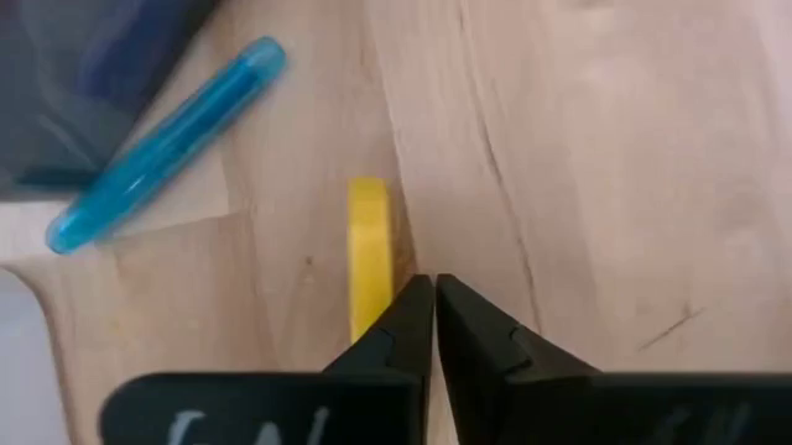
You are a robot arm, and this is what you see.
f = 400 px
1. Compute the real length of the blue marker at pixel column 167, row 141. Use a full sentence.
Measured along its longest side, the blue marker at pixel column 167, row 141 is about 0.092 metres.
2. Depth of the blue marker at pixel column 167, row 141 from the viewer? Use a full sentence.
The z-distance from the camera to the blue marker at pixel column 167, row 141 is 0.116 metres.
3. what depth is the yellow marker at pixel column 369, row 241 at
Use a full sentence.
The picture puts the yellow marker at pixel column 369, row 241 at a depth of 0.098 metres.
